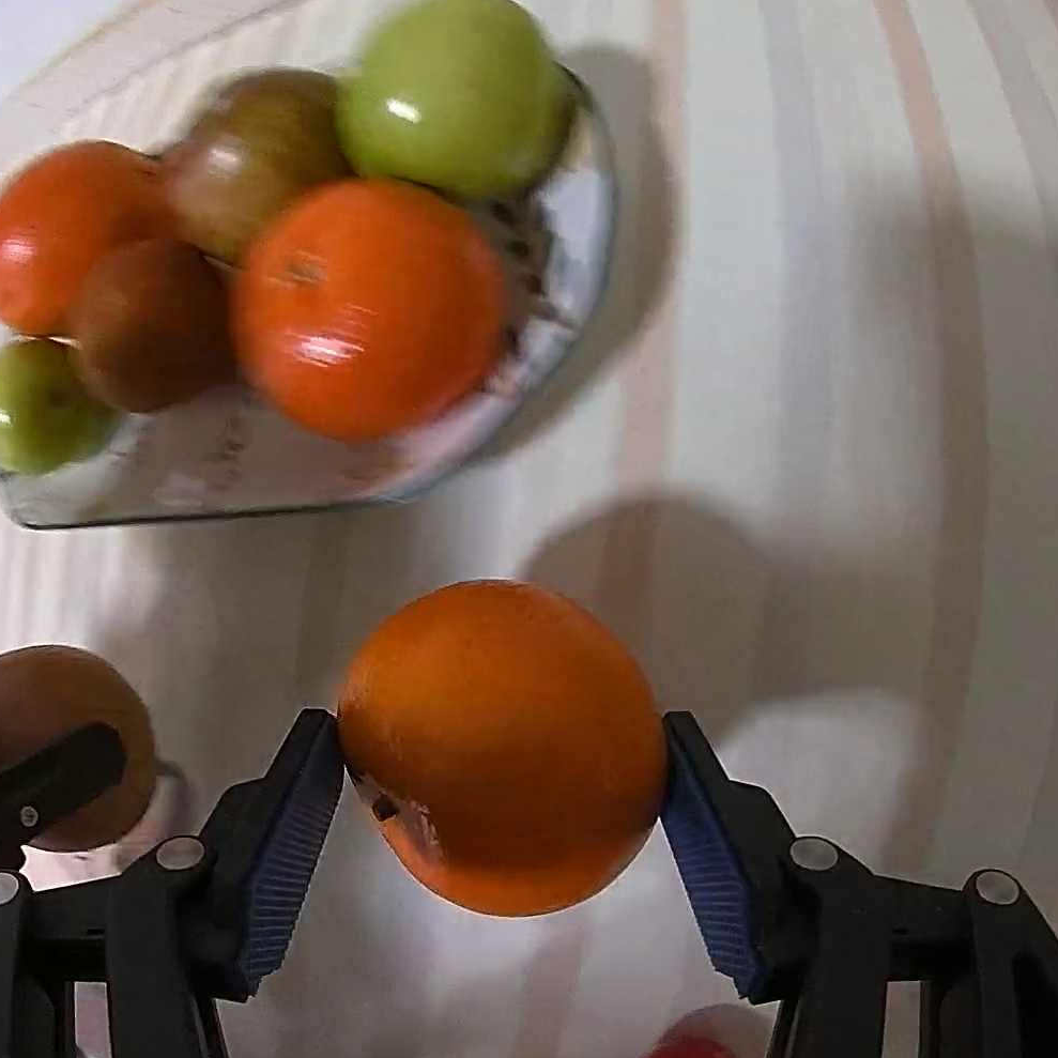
<question>Would the orange seen at <501, 737> be too wide to fit between fingers spread 2cm apart? Write 1 for yes and 0 for no.</question>
<answer>1</answer>
<question>Which way in the image, up or down, should the robot move the apple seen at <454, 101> to put it at the orange seen at <501, 737>?</question>
<answer>Down</answer>
